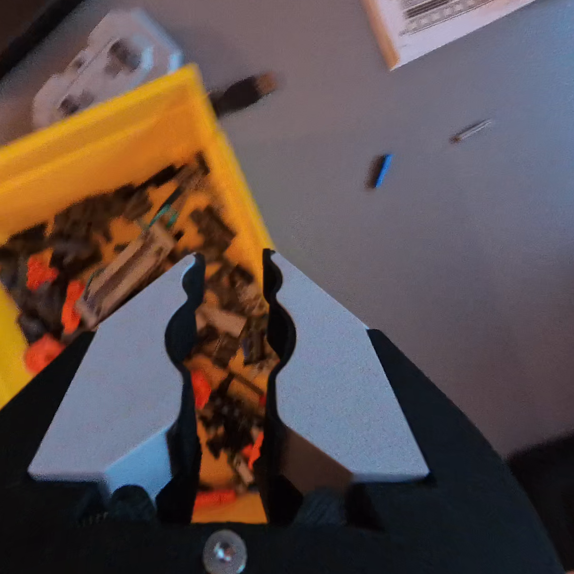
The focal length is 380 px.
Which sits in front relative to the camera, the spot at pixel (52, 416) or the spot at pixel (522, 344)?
The spot at pixel (52, 416).
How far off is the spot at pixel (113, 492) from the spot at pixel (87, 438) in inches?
Around 0.5 inches.
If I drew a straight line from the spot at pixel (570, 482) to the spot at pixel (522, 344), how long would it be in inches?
Around 4.1 inches.
